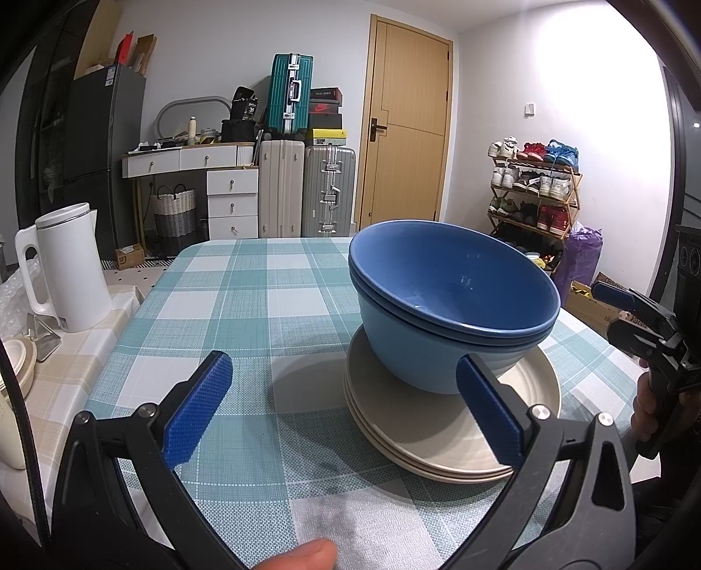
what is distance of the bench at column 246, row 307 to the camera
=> 38.3 cm
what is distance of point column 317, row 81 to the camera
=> 220.8 cm
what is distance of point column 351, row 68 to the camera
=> 223.7 cm
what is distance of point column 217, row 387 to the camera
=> 9.0 cm
